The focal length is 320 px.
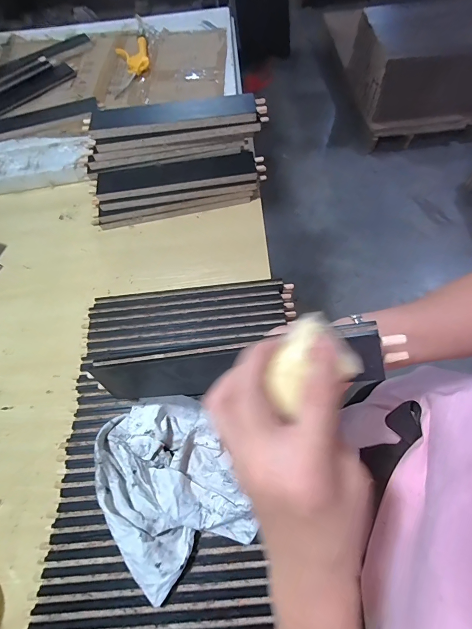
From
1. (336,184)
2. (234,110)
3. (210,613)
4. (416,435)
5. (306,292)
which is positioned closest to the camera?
(416,435)

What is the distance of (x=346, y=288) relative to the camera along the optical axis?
1512 mm

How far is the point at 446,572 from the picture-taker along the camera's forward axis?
0.191 m

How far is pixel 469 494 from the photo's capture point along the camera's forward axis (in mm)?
200

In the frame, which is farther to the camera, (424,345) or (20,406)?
(20,406)

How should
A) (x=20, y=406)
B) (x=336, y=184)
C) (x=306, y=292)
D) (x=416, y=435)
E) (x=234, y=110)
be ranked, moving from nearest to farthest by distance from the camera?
(x=416, y=435), (x=20, y=406), (x=234, y=110), (x=306, y=292), (x=336, y=184)

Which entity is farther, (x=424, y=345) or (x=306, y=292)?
(x=306, y=292)

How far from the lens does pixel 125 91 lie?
0.805m

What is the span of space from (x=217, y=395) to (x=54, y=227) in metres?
0.596

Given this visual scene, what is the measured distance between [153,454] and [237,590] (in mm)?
164

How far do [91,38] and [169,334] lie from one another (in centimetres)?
95.3

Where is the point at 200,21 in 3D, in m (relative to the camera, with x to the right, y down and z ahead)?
(-0.102, -0.834, 0.925)

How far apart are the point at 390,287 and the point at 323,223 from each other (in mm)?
457

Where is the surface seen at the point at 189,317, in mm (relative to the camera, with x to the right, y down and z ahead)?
(-68, 5, 473)

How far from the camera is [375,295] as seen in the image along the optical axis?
1.518 metres

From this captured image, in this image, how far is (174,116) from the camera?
559 millimetres

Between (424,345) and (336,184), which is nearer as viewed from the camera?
(424,345)

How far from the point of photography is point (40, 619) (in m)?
0.343

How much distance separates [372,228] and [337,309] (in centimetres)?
51.3

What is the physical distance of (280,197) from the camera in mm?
1691

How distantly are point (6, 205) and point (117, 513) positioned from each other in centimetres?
64.0

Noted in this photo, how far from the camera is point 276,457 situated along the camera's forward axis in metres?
0.173

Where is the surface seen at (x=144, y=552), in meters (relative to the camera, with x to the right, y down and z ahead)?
(-0.092, 0.239, 0.326)
